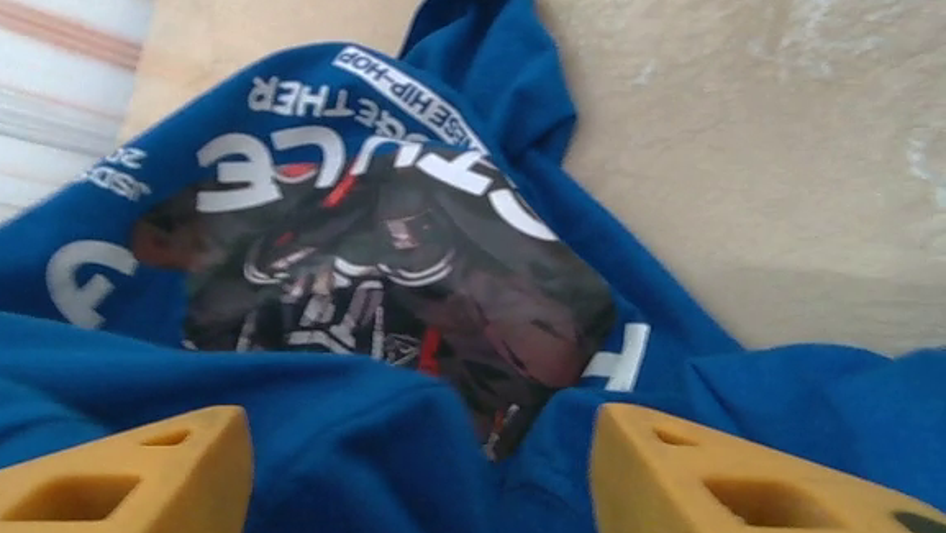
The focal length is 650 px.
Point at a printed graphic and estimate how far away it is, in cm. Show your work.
Position in the image: (405, 264)
Endpoints: (179, 193), (600, 346)
Size in pixels = sqrt((600 - 179)^2 + (346 - 193)^2) = 448 px
True size: about 15.2 cm
Depth = focal length * true size / size in pixels = 650 * 15.2 / 448 = 22.1 cm
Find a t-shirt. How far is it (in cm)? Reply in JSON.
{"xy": [350, 248], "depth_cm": 21.6}
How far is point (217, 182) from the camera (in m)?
0.237
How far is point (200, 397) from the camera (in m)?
0.137
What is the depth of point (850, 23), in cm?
18.1
